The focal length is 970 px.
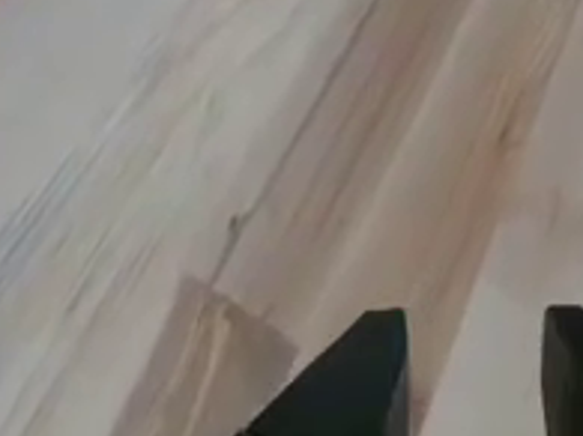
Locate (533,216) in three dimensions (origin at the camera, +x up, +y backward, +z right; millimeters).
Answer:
(1, -345, 89)

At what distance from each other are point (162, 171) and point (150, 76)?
0.03 meters

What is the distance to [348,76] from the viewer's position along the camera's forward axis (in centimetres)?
33.9

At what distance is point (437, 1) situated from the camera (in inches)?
14.80

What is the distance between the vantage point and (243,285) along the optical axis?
0.28 meters

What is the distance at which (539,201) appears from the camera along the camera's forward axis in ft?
1.15

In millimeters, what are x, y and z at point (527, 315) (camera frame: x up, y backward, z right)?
(-33, -324, 81)

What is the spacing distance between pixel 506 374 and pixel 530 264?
0.04 meters

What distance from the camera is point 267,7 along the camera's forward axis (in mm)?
338

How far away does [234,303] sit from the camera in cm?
28.1

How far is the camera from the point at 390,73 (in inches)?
13.71

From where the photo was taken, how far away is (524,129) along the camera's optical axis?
1.194 ft

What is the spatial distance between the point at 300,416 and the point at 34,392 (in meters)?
0.18

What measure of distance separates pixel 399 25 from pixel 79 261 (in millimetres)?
159

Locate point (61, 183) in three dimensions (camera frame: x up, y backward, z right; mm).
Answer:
(10, -277, -63)

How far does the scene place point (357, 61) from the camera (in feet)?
1.13
